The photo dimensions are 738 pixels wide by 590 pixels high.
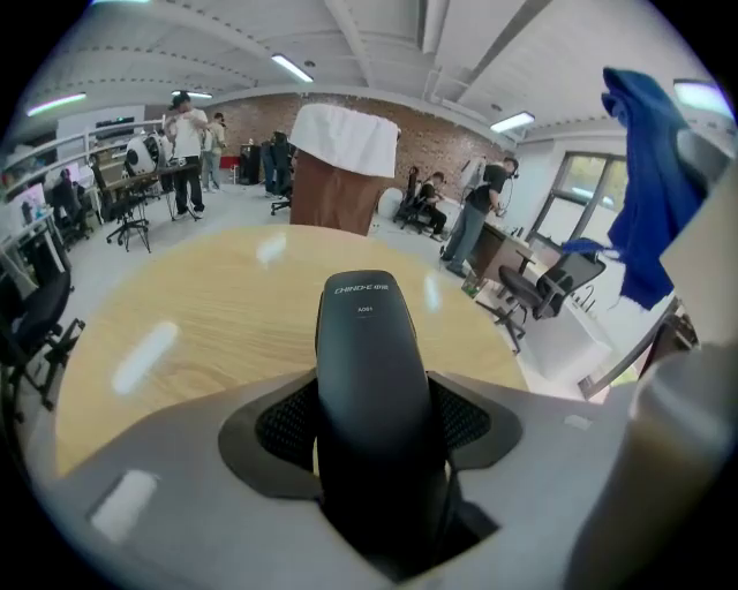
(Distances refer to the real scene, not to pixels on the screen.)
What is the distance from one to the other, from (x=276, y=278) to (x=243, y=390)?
0.569ft

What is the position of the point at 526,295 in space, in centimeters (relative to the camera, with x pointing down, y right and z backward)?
(5.3, 125.6, -114.4)

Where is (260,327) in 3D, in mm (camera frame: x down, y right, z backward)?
(39, -113, -156)

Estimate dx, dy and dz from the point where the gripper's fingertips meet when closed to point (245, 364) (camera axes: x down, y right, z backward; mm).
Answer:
(12, -118, -14)

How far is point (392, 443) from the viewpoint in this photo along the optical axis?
7.1cm

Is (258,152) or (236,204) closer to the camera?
(236,204)

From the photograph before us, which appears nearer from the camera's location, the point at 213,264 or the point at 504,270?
the point at 213,264

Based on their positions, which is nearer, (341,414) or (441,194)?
(341,414)

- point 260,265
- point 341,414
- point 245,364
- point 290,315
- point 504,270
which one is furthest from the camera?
point 504,270

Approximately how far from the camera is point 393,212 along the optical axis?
3.220 m

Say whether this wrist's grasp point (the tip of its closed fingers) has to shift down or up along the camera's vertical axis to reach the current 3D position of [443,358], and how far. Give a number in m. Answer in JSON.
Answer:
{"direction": "down", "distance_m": 0.028}

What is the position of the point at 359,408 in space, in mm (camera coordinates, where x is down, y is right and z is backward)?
(63, -7, -81)

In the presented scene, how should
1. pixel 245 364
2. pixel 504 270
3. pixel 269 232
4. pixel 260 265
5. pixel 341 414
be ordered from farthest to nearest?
1. pixel 504 270
2. pixel 269 232
3. pixel 260 265
4. pixel 245 364
5. pixel 341 414

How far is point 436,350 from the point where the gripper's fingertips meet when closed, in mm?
109

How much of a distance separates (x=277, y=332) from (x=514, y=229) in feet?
8.953

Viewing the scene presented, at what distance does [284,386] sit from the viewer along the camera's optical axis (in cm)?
7.9

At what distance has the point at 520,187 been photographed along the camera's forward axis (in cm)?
240.5

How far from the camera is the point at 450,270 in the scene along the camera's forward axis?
2253 millimetres

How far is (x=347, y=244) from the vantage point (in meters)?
0.342

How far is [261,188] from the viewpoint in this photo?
3189 millimetres

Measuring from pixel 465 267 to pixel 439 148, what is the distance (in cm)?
262.6

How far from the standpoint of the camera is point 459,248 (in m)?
2.126

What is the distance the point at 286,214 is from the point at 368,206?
6.923 ft

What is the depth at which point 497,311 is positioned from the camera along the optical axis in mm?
1593

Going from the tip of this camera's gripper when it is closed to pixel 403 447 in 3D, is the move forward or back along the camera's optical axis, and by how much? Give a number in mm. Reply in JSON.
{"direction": "back", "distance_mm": 40}

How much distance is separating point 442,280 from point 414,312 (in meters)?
0.131

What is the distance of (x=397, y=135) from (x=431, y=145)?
3.362 meters
